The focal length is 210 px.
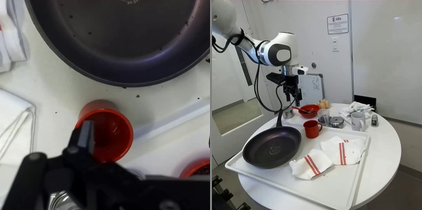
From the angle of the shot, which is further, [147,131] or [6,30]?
[147,131]

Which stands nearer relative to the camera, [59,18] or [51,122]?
[59,18]

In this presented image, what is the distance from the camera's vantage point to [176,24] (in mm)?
358

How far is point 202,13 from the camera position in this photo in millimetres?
342

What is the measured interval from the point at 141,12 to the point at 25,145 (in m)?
0.308

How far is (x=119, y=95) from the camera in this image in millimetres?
389

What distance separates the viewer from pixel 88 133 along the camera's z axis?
13.6 cm

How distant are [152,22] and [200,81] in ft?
0.469

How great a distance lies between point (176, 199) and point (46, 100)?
328 millimetres

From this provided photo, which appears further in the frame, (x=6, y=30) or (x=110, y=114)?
(x=110, y=114)

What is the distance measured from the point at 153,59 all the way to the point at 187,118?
12.9 cm

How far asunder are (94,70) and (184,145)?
0.796 feet

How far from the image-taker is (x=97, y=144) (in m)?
0.397

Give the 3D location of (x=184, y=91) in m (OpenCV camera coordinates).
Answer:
(0.148, -0.025, 0.397)

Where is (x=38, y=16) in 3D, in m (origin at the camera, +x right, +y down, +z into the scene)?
(-0.092, -0.122, 0.299)

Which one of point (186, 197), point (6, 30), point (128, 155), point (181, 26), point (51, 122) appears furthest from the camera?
point (128, 155)

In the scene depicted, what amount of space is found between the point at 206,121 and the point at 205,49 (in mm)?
157

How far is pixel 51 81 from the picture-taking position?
0.373 m

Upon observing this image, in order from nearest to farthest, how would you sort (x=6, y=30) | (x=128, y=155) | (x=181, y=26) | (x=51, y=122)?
(x=6, y=30) < (x=181, y=26) < (x=51, y=122) < (x=128, y=155)

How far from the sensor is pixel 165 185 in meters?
0.093

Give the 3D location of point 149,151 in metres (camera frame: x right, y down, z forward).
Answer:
(0.089, 0.093, 0.425)

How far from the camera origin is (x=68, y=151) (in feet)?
0.382

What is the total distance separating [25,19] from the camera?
34.4 cm
